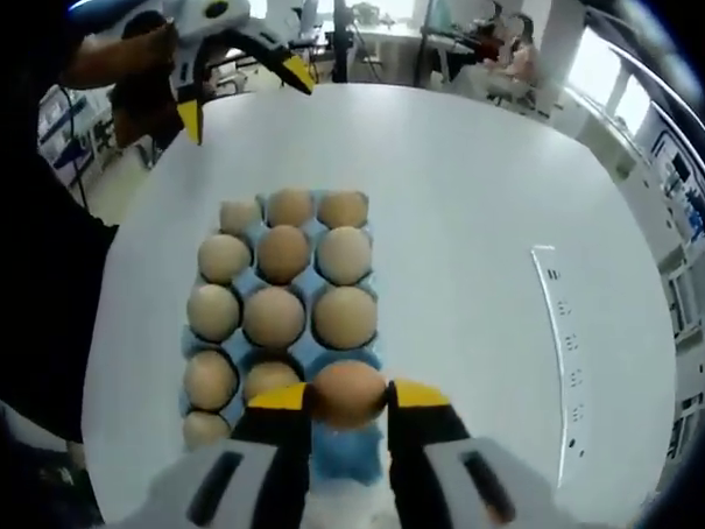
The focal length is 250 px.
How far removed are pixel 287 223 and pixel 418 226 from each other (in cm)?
12.8

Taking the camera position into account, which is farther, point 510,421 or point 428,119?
point 428,119

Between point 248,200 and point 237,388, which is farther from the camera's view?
point 248,200

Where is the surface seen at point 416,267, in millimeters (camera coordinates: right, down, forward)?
(57, 3, 215)

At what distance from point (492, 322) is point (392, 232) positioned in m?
0.127

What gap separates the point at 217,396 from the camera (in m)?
0.119

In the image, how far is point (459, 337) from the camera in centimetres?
18.4

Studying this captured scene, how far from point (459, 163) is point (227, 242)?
30.6 centimetres

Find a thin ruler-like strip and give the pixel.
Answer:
(566, 366)

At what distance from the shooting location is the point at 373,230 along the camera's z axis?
0.233m

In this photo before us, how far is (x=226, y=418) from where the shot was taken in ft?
0.387

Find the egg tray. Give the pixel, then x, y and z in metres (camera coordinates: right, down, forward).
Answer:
[350,460], at (-0.001, 0.124, 0.118)

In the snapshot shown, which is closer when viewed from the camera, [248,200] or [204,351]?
[204,351]

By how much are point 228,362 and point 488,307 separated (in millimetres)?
217

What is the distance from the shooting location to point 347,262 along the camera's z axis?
16.4cm

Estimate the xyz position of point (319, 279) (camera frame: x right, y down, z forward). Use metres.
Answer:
(-0.022, 0.010, 0.167)

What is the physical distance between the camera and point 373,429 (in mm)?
127

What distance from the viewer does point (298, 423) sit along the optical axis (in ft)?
0.224

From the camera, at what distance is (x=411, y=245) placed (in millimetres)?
226
